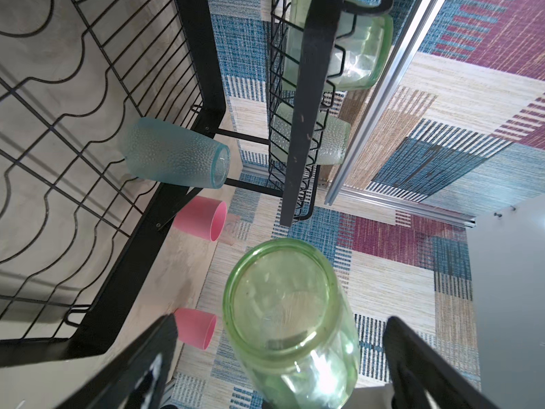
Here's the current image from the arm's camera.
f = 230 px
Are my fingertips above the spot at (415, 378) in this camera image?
Yes
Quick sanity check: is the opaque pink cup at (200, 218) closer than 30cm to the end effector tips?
No
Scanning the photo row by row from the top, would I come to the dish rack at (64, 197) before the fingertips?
Yes
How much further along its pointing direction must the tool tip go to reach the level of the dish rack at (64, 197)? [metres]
Approx. 0.149m
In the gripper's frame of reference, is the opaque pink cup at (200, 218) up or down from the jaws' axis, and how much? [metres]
0.141m down
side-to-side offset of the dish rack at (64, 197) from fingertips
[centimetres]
21.6cm to the left
